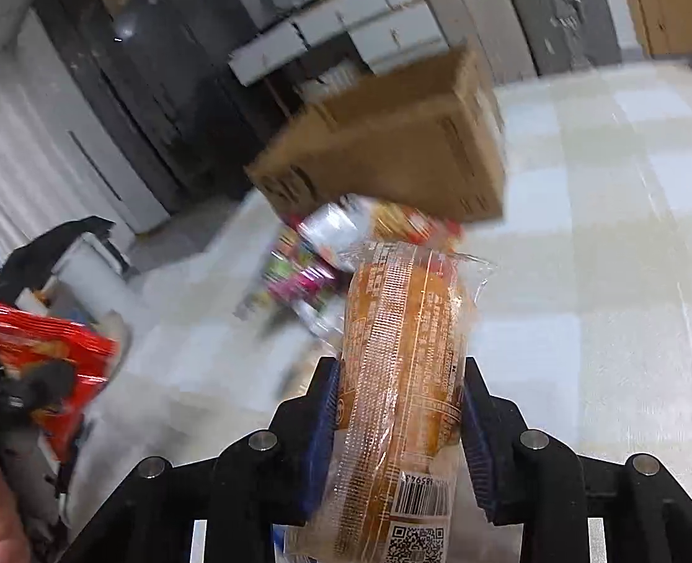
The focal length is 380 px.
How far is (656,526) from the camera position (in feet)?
0.134

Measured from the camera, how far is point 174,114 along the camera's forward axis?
1.978 metres

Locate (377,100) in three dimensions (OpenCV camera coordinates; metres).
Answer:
(0.029, -0.193, 0.373)

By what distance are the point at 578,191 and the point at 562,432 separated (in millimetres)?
178

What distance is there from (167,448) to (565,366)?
0.957 feet

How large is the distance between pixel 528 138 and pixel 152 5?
2.089 meters

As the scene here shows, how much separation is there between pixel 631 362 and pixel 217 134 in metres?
2.213

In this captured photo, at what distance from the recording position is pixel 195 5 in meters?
1.489

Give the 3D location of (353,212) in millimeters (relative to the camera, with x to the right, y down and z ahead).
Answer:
(4, -43, 237)

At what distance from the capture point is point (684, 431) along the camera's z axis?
98 millimetres

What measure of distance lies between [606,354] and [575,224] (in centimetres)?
10.1

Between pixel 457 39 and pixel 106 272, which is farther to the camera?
pixel 457 39

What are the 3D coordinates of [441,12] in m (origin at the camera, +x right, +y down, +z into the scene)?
(0.318, -0.998, 1.116)

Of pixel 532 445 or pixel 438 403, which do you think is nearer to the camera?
pixel 532 445

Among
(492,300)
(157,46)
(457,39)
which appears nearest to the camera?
(492,300)

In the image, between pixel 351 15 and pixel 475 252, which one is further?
pixel 351 15

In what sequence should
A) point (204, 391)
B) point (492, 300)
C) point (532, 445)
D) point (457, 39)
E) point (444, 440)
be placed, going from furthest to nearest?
point (457, 39) > point (204, 391) > point (492, 300) > point (444, 440) > point (532, 445)

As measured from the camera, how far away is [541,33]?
1011 mm

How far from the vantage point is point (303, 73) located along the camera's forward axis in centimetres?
177.1

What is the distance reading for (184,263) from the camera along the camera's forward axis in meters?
0.842

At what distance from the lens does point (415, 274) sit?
11.5 centimetres

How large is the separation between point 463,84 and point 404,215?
9.9 centimetres

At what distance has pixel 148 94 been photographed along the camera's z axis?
1.910 metres
